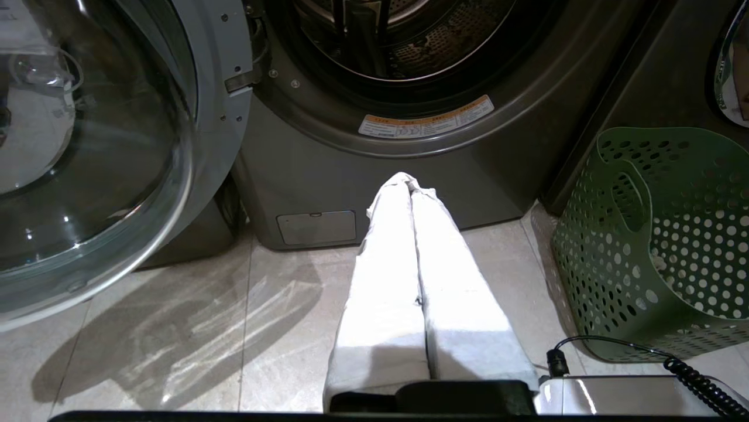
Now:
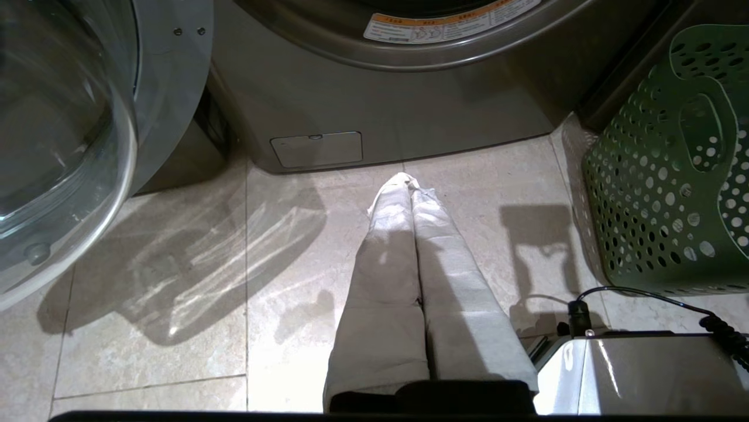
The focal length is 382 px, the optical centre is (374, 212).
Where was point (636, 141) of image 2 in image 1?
[586, 215]
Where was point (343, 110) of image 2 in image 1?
[341, 191]
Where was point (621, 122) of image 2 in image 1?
[573, 202]
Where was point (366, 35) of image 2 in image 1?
[360, 131]
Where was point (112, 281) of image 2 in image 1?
[112, 349]
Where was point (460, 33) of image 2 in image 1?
[434, 131]
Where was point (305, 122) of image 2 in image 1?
[308, 201]
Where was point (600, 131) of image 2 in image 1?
[561, 213]
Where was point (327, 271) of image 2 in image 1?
[321, 339]
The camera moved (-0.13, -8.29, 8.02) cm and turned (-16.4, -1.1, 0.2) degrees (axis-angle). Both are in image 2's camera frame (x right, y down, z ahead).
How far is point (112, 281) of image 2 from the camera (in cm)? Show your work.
In image 1: (112, 349)
Lens distortion: small
With the camera's turn undone = (112, 349) rotated by (16.4, 1.1, -0.2) degrees = (137, 234)
Shift in y = 234 - 281 = -47 px
Pixels from centre = 234 - 212 = 22 px
Depth = (focal length * move down - pixels from centre * move ahead) / shift = (382 * (-8.29) - 22 * 8.02) / (-47) = (-3166.78 - 176.44) / (-47) = -3343.22 / (-47) = 71.1 cm
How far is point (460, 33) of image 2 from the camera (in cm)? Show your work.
In image 1: (434, 131)
Lens distortion: small
With the camera's turn undone = (434, 131) rotated by (16.4, 1.1, -0.2) degrees = (448, 5)
Shift in y = 5 - 33 = -28 px
Pixels from centre = 5 - 212 = -207 px
Depth = (focal length * move down - pixels from centre * move ahead) / shift = (382 * (-8.29) - (-207) * 8.02) / (-28) = (-3166.78 - (-1660.14)) / (-28) = -1506.64 / (-28) = 53.8 cm
